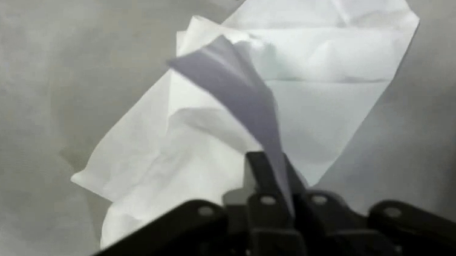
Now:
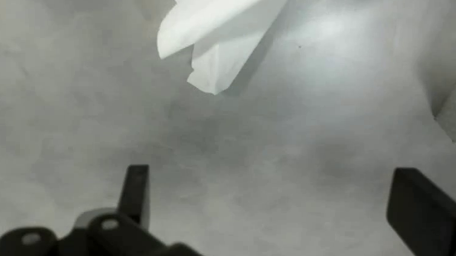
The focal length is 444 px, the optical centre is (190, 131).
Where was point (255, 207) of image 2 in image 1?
out of view
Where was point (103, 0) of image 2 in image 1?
[79, 241]
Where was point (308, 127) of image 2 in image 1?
out of view
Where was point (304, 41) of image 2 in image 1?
hidden
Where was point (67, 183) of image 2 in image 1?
out of view
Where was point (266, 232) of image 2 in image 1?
out of view
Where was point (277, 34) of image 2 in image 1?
hidden
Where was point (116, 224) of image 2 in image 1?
on the gripper
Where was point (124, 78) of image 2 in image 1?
out of view
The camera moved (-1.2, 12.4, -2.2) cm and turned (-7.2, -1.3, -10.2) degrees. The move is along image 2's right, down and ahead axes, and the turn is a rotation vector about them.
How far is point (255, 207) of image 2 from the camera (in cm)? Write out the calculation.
Same point in image 1: out of view, so can't triangulate
Estimated depth ≈ 49.0 cm
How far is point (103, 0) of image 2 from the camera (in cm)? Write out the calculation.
Same point in image 1: (79, 241)
Lens distortion: small
Without the rotation = (79, 241) rotated by (7.2, 1.3, 10.2) degrees = (79, 163)
Shift in y = 163 − 0 = 163 px
Pixels from centre = 163 − 131 = 32 px
Depth = (focal length × move down − pixels from centre × move ahead) ÷ shift = (444 × 12.4 − 32 × (-2.2)) ÷ 163 = (5505.6 − (-70.4)) ÷ 163 = 5576 ÷ 163 = 34.2 cm
